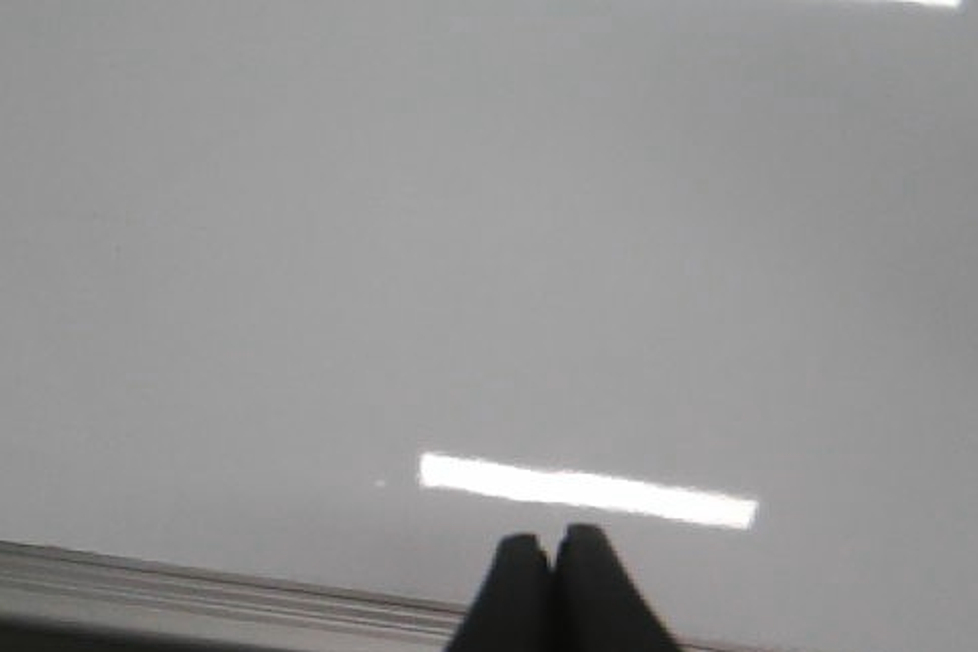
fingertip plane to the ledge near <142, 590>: 12.1 centimetres
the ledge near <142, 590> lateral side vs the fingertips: left
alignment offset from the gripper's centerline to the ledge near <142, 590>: 10.5 centimetres left and 8.1 centimetres down
